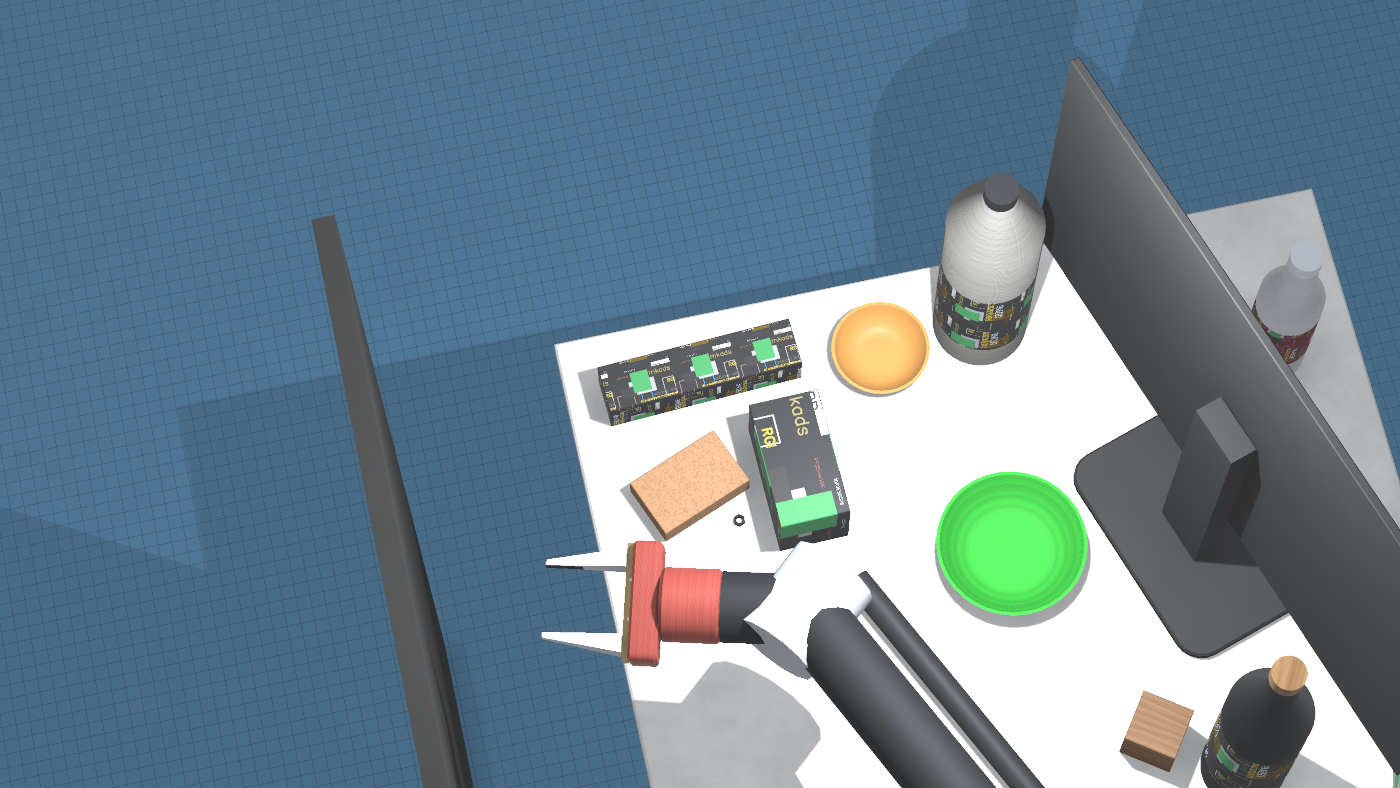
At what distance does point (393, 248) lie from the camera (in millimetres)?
4492

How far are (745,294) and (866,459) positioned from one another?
3.434 feet

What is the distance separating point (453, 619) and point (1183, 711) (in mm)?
1250

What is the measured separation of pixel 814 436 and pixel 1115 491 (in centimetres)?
28.5

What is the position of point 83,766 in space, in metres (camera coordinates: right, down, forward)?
(-0.707, 0.427, 4.271)

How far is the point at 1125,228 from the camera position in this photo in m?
3.176

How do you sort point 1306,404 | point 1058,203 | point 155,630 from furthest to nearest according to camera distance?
point 155,630, point 1058,203, point 1306,404

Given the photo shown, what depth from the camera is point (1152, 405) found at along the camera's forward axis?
132.47 inches

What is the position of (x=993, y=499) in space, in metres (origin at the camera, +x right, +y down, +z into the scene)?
(0.269, 0.097, 3.415)

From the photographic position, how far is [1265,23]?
4.586 m

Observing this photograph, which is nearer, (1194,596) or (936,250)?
(1194,596)

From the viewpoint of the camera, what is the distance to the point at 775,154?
453.1 cm

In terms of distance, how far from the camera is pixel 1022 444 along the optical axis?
11.301 feet

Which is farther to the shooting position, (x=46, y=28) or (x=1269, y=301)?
(x=46, y=28)

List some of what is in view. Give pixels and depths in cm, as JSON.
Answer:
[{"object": "block", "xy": [1156, 731], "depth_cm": 329.8}, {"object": "bowl", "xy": [880, 347], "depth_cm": 347.5}]

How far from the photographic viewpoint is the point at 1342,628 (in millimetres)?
3178

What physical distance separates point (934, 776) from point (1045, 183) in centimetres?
161.2

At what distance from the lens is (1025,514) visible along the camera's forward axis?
134.48 inches
